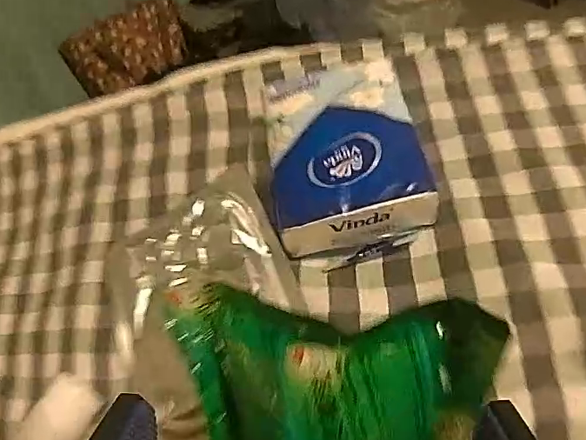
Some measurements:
the box at x=352, y=176 - width: 5.0cm.
